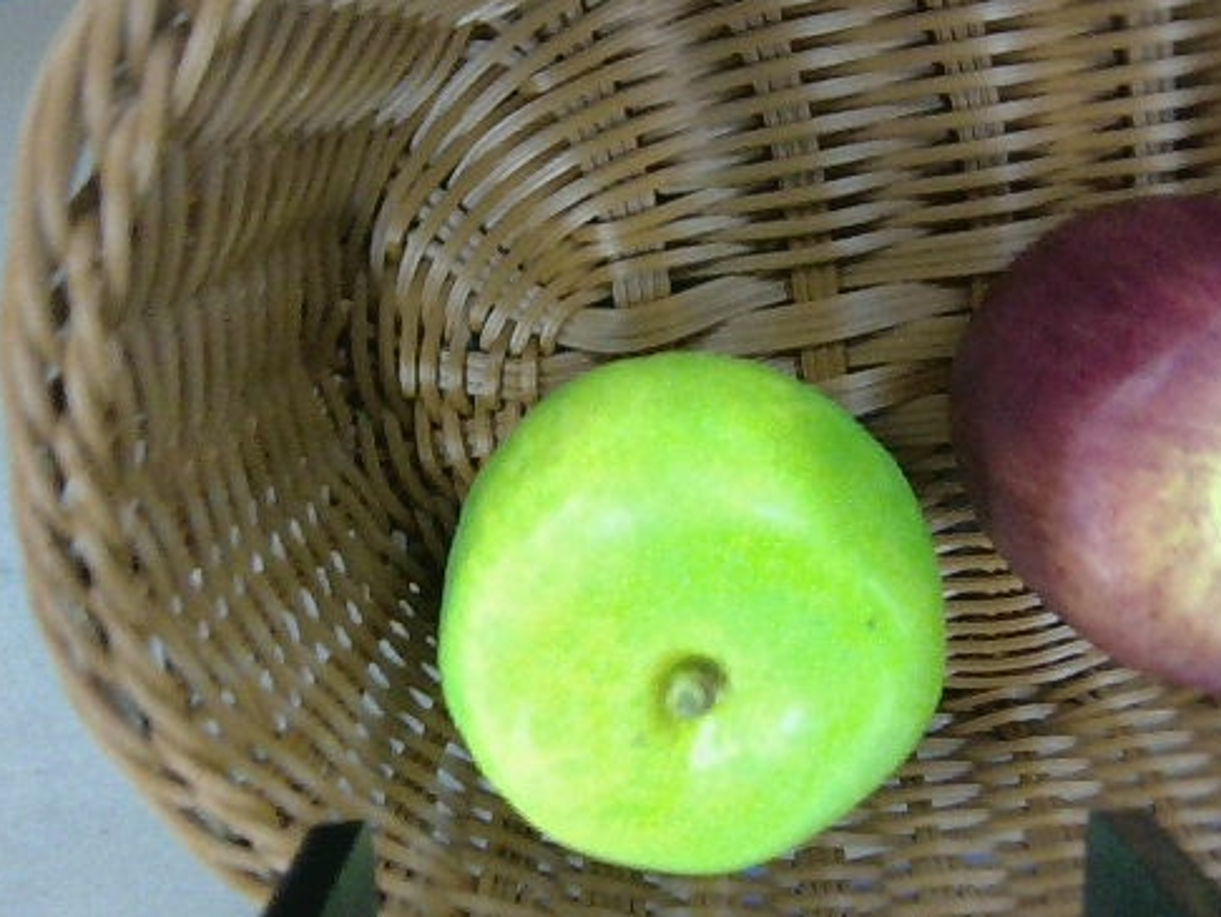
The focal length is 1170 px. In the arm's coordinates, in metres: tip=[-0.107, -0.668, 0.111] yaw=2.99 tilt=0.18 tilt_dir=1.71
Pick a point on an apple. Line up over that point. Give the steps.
Apple: at (689, 659)
Spot straight below the gripper: (704, 754)
Gap right in the image ≈ -0.002 m
Gap up in the image ≈ 0.016 m
Image right, in the arm's axes = (cos(yaw), sin(yaw)) = (cos(2.99), sin(2.99)) = (-0.989, 0.151)
Image up, in the arm's axes = (-sin(yaw), cos(yaw)) = (-0.151, -0.989)
Move = gap right * image right + gap up * image up = -0.002 * (-0.989, 0.151) + 0.016 * (-0.151, -0.989) = (0.000, -0.016) m
Target = tip + move = (-0.107, -0.668) + (0.000, -0.016) = (-0.107, -0.684) m
Distance to move = sqrt(0.000^2 + (-0.016)^2) = 0.016 m
Lined up already (within 0.02 m)? 0.016 < 0.02, so yes
